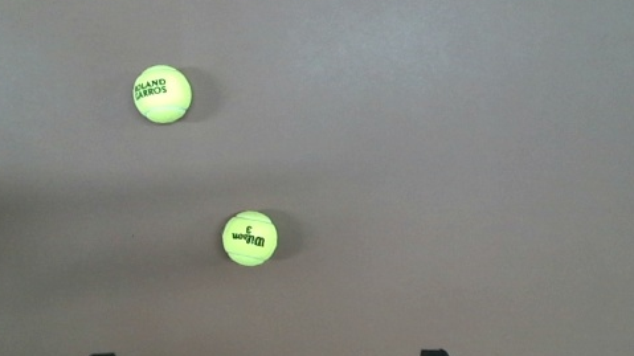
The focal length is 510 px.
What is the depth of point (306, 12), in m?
0.635
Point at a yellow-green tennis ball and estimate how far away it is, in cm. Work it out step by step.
Location: (160, 90)
Endpoints: (134, 93), (191, 93)
Apparent size = 191 - 134 = 57 px
Actual size ≈ 6.5 cm
Depth = focal length × actual size / apparent size = 510 × 6.5 / 57 = 58.2 cm
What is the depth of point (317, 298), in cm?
69.2
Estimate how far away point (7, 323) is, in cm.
70.0
